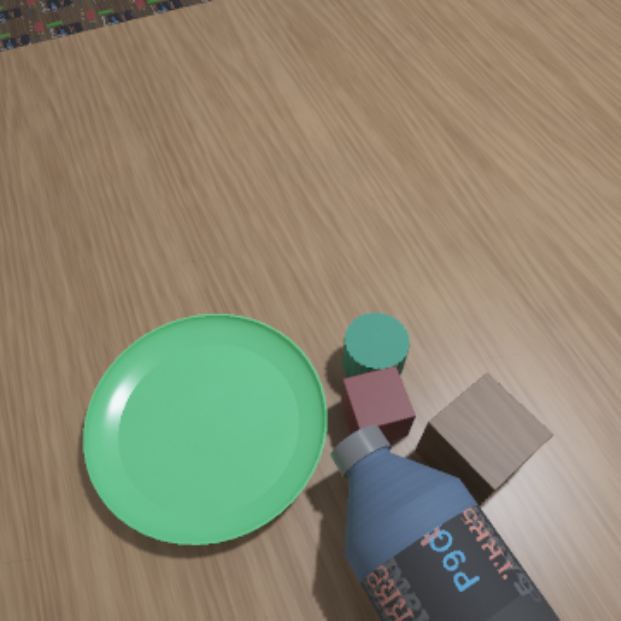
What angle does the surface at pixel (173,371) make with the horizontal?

0°

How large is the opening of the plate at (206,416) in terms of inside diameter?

0.139 metres

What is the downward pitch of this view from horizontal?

58°

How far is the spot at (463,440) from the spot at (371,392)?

0.057 metres

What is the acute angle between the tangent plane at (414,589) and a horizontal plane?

34°

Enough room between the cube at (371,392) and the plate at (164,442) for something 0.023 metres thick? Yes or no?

no

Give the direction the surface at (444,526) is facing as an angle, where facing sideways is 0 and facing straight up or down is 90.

81°

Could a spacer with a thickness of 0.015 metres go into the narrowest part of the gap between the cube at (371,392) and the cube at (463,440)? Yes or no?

no

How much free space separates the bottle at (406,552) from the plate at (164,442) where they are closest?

0.013 metres

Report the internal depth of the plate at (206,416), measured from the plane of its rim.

0.011 metres

